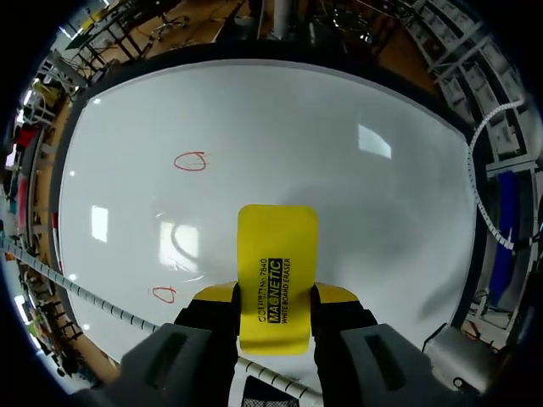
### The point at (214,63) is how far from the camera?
approx. 0.182 m

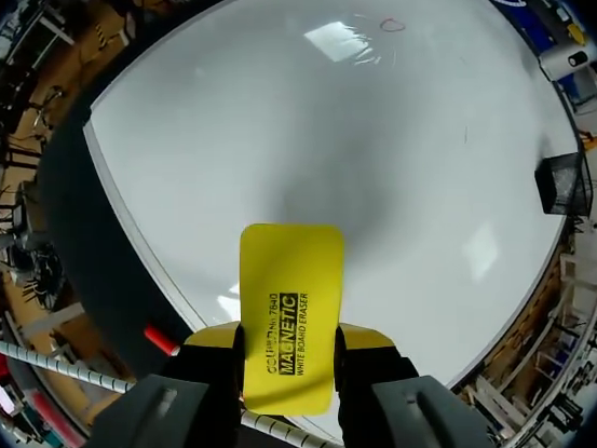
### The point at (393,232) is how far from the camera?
approx. 0.187 m

